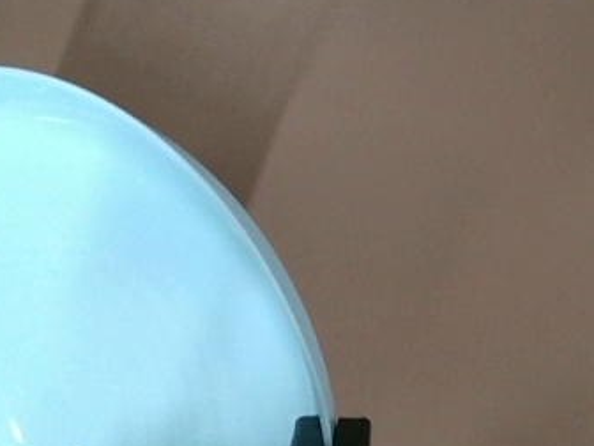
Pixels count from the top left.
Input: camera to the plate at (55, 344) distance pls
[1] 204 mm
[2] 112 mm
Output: 1
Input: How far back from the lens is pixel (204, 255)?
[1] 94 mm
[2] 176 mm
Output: 2
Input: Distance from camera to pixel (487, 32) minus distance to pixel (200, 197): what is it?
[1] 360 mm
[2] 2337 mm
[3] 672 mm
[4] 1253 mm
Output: 1
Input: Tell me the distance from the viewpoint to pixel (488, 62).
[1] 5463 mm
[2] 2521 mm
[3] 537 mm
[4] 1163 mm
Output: 3
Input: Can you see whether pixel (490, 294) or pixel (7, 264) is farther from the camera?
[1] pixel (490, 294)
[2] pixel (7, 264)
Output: 1
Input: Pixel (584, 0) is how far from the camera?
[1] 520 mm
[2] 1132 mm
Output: 1
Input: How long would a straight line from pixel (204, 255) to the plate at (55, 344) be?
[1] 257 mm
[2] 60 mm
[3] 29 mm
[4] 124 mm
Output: 2
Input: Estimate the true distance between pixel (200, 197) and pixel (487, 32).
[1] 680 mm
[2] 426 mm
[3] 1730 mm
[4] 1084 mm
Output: 2
